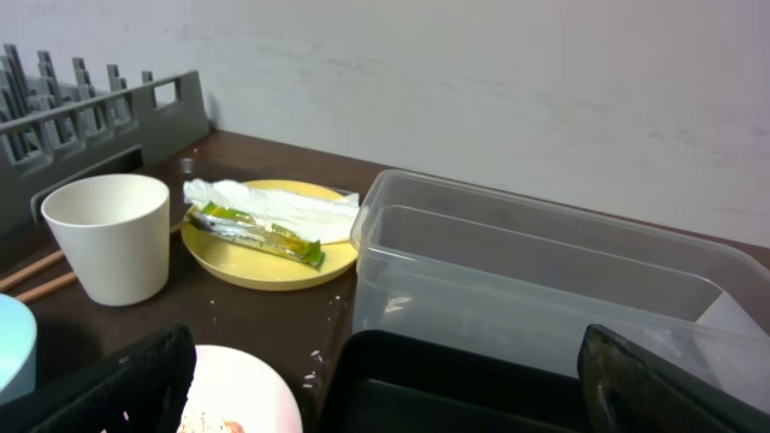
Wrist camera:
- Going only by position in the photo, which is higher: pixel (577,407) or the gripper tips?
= the gripper tips
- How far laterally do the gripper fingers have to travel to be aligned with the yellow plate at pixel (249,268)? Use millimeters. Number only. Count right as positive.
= -123
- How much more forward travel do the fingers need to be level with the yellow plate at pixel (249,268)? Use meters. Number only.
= 0.234
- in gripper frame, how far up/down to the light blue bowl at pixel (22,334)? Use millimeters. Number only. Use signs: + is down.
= 86
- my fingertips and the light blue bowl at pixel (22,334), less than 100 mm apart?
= no
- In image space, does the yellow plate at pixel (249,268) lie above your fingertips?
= yes
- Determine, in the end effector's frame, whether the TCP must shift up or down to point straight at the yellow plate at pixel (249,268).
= down
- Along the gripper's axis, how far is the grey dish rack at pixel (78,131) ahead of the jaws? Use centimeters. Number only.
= 32.1
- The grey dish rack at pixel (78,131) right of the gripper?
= no
